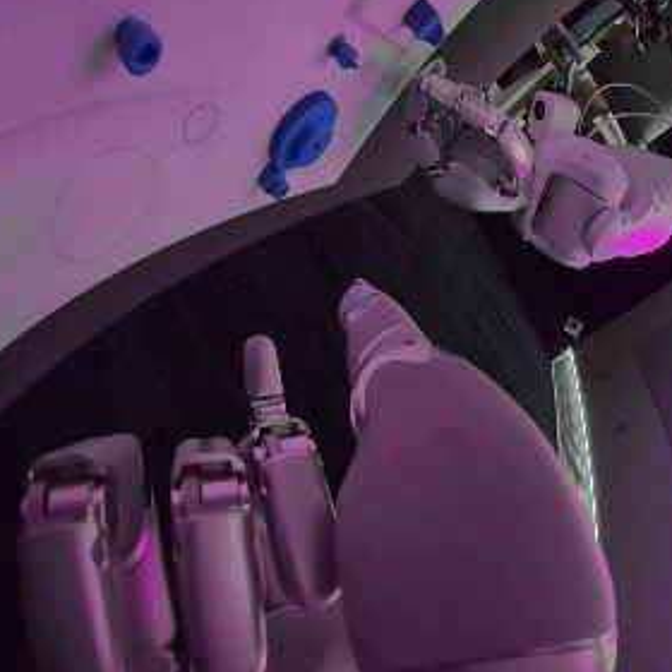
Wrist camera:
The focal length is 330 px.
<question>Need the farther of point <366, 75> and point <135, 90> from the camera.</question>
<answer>point <366, 75></answer>
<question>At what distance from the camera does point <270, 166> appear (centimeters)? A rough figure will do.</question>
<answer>25</answer>
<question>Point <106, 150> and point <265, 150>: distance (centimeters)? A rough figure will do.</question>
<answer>13</answer>
